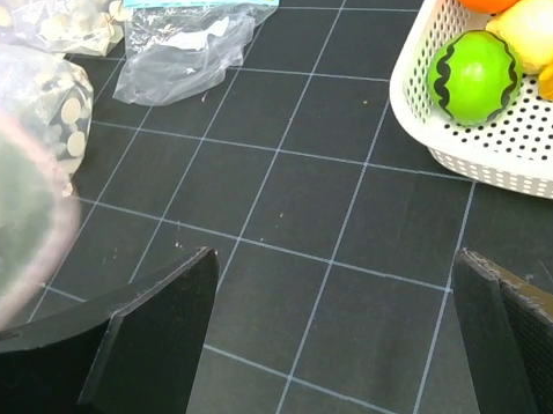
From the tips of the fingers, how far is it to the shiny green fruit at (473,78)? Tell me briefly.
I estimate 28.6 centimeters.

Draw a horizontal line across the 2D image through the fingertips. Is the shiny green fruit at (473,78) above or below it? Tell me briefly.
The shiny green fruit at (473,78) appears above the fingertips in the 2D image.

